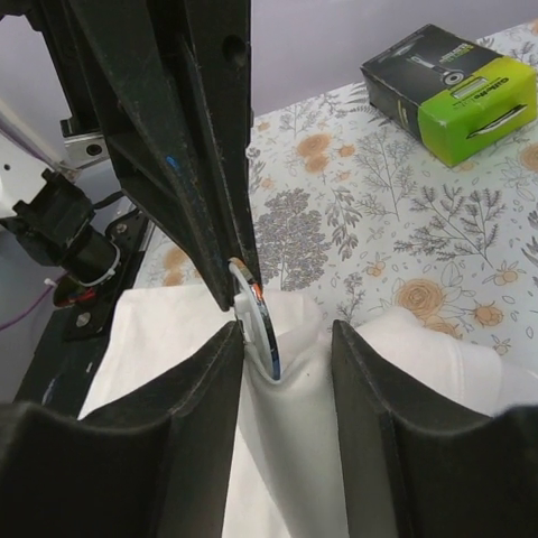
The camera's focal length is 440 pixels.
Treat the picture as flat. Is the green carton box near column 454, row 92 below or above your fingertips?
above
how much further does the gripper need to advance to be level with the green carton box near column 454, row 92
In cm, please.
32.4 centimeters
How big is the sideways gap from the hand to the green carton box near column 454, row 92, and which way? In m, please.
0.157 meters right
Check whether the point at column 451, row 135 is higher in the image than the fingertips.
yes
